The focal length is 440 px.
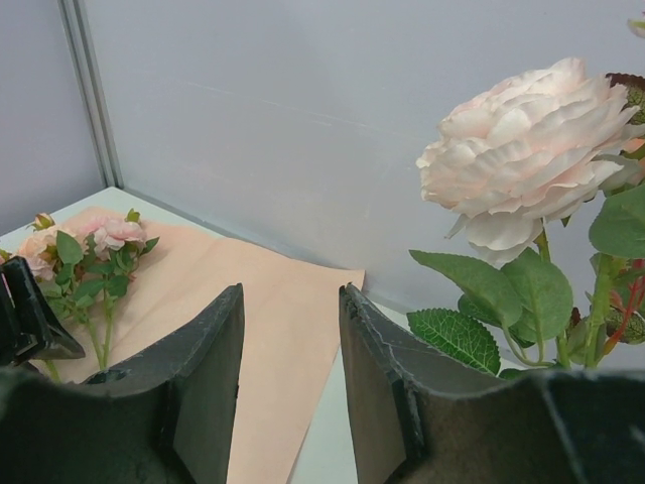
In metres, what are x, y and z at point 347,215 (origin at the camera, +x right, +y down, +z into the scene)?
(0.034, -0.038, 0.630)

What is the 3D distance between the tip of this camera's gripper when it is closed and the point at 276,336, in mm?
430

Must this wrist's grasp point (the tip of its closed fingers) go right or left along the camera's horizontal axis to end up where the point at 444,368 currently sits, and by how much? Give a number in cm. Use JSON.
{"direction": "right", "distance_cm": 3.3}

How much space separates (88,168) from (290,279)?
0.502m

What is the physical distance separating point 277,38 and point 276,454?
0.486 m

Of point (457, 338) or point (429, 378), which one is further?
point (457, 338)

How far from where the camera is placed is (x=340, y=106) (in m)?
0.554

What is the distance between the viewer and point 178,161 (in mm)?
757

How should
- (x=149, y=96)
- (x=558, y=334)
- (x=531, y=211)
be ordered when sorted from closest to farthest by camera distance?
(x=531, y=211) → (x=558, y=334) → (x=149, y=96)

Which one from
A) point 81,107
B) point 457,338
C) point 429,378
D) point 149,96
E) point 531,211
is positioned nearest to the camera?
point 429,378

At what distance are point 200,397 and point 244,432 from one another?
41.6 cm

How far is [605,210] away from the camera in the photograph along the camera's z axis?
0.149 metres

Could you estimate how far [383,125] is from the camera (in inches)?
21.17

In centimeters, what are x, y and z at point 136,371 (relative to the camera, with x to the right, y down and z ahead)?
(-3.2, 2.3, 7.4)

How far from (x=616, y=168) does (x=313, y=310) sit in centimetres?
48.9

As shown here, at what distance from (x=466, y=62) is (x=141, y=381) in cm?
47.7

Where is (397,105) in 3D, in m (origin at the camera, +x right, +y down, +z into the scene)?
(0.087, -0.160, 0.517)

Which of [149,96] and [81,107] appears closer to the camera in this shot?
[149,96]

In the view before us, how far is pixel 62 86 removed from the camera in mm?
742

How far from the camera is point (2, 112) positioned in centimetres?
67.3

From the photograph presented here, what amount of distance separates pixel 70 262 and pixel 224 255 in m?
0.222

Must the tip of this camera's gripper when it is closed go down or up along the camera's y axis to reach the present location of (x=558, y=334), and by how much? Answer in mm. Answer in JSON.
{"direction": "down", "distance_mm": 22}

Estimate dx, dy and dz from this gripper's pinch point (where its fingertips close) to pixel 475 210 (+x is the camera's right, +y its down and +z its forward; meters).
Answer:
(0.067, -0.029, 0.016)

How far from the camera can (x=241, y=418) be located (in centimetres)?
46.3

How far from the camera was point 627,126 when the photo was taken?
0.490ft

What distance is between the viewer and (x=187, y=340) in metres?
0.093
